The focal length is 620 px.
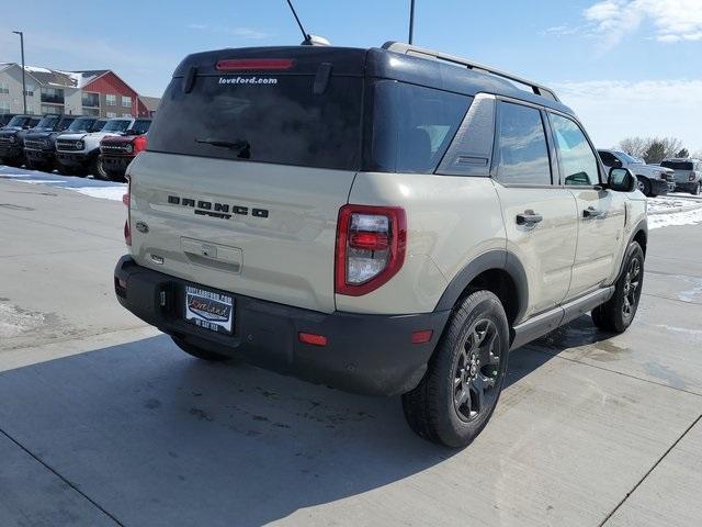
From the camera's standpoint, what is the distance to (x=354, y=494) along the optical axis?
2.78m

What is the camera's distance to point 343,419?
3512mm

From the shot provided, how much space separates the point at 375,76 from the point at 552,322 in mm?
2078

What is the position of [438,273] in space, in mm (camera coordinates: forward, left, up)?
(2797, -391, -47)

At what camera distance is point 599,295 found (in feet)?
15.4

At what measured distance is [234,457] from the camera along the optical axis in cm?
301

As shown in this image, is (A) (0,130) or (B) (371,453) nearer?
(B) (371,453)

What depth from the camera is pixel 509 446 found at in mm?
3291

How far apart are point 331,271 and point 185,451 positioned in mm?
1194

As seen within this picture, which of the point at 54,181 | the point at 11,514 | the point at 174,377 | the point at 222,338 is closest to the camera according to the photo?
the point at 11,514

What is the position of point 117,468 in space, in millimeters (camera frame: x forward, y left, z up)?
(2836, 1060, -930)

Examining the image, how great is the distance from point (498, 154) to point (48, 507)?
269 centimetres

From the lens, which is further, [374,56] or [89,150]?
[89,150]

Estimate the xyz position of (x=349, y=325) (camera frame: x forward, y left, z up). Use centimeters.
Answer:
(264, 1, -26)

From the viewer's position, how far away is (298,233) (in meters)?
2.73

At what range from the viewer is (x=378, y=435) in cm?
336

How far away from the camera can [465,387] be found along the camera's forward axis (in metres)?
3.25

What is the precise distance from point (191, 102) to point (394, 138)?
125 cm

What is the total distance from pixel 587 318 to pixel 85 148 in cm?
1602

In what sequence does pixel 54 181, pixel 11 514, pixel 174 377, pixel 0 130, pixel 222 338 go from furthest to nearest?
pixel 0 130, pixel 54 181, pixel 174 377, pixel 222 338, pixel 11 514

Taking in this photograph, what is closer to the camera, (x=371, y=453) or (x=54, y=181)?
(x=371, y=453)

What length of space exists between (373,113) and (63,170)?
19.1 meters

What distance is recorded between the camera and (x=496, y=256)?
3.17m
